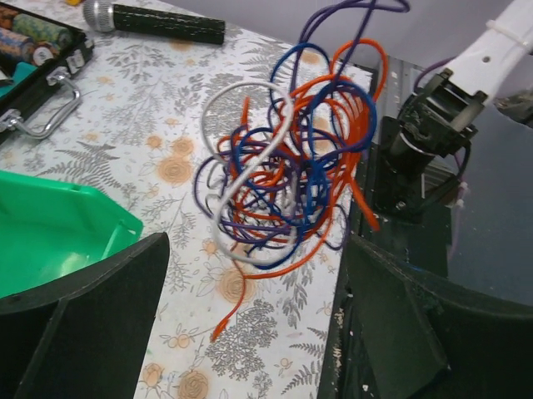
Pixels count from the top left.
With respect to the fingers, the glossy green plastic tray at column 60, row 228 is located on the left.
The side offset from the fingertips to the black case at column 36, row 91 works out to 29 centimeters to the left.
